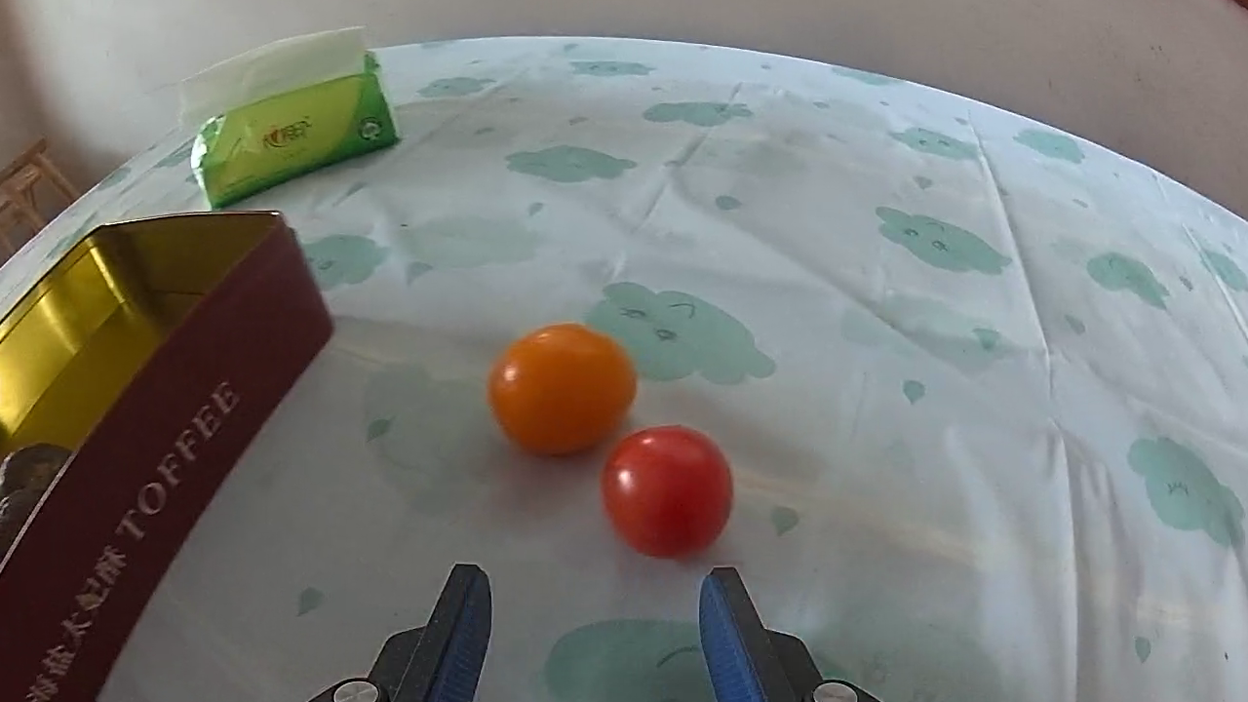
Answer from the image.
Q: Trimming the picture from its left side, which would disappear sooner: the red tomato at (667, 488) or the green tissue pack?
A: the green tissue pack
Q: If someone looks at this photo as it is, which side, right or left, should they search for the green tissue pack?
A: left
Q: Would the orange tomato at (565, 383) have a bigger row number than the green tissue pack in an image array where row 0 is the top?
A: yes
Q: Reading the image line by line, starting at the top like a page of text, which of the red tomato at (667, 488) or the green tissue pack comes earlier?
A: the green tissue pack
